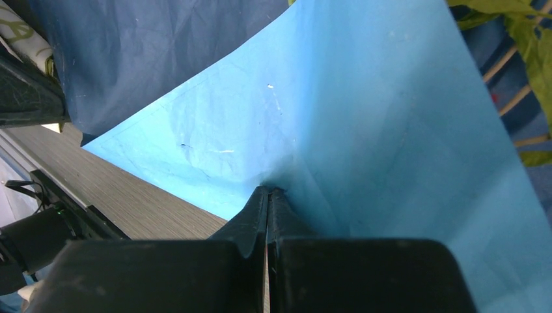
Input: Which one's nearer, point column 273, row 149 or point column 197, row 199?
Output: Point column 273, row 149.
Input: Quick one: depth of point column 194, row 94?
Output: 15.1 centimeters.
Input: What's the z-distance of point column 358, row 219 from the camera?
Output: 12.5 centimeters.
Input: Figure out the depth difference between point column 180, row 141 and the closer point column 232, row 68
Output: 3.1 centimeters.
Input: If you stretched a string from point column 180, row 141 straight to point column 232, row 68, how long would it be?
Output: 5.6 centimeters.
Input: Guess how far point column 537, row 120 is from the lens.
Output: 8.7 centimeters.
